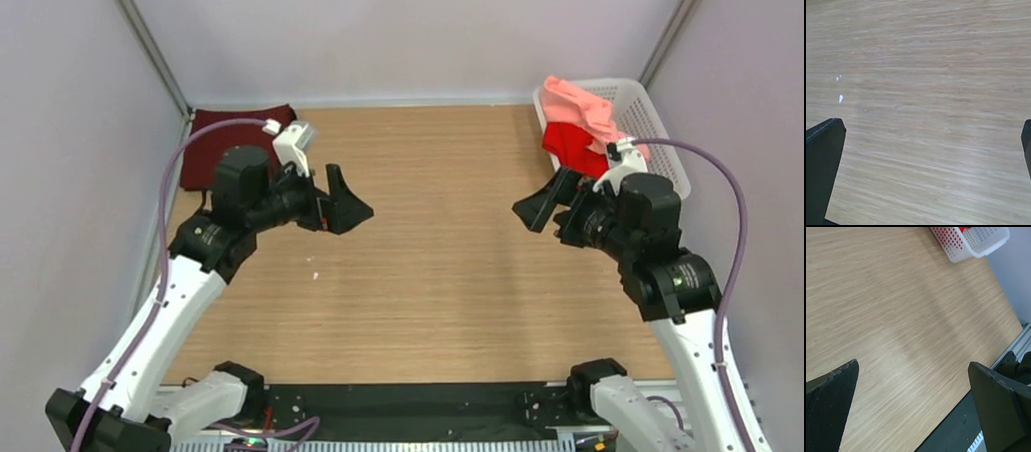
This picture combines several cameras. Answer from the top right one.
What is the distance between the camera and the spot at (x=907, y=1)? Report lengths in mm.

528

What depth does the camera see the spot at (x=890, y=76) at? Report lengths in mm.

539

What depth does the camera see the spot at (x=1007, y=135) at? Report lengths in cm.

41.3

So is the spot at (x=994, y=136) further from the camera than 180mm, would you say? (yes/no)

yes

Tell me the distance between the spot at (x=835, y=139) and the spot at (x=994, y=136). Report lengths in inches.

12.4

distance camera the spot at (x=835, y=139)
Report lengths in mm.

140

